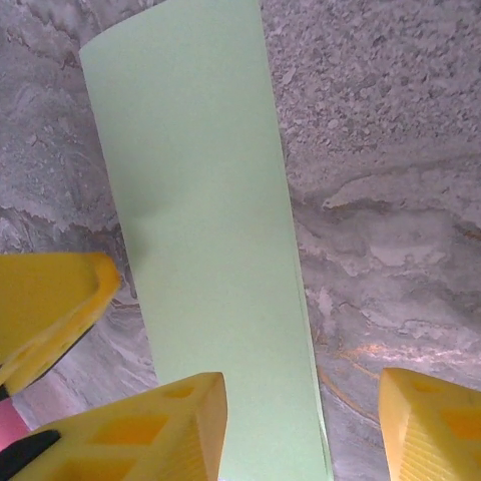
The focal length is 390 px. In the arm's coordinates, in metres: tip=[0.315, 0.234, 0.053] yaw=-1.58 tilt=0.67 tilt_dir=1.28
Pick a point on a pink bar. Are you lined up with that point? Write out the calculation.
Pink bar: pixel (3, 428)
Spot straight below the gripper: (375, 328)
Offset right in the image ≈ -0.363 m
Offset up in the image ≈ -0.204 m
Image right, in the arm's axes = (cos(yaw), sin(yaw)) = (cos(-1.58), sin(-1.58)) = (-0.009, -1.000)
Image up, in the arm's axes = (-sin(yaw), cos(yaw)) = (1.000, -0.009)
Move = offset right × image right + offset up × image up = -0.363 × (-0.009, -1.000) + (-0.204) × (1.000, -0.009) = (-0.201, 0.365) m
Target = tip + move = (0.315, 0.234) + (-0.201, 0.365) = (0.114, 0.599) m
Distance to move = √((-0.201)² + 0.365²) = 0.417 m
Lined up (within 0.02 m)? 0.417 ≥ 0.02, so no
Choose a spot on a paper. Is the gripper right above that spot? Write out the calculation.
Paper: pixel (179, 85)
Spot straight below the gripper: (375, 328)
Offset right in the image ≈ -0.079 m
Offset up in the image ≈ 0.077 m
Image right, in the arm's axes = (cos(yaw), sin(yaw)) = (cos(-1.58), sin(-1.58)) = (-0.009, -1.000)
Image up, in the arm's axes = (-sin(yaw), cos(yaw)) = (1.000, -0.009)
Move = offset right × image right + offset up × image up = -0.079 × (-0.009, -1.000) + 0.077 × (1.000, -0.009) = (0.078, 0.078) m
Target = tip + move = (0.315, 0.234) + (0.078, 0.078) = (0.393, 0.312) m
Distance to move = √(0.078² + 0.078²) = 0.110 m
Lined up (within 0.02 m)? 0.110 ≥ 0.02, so no
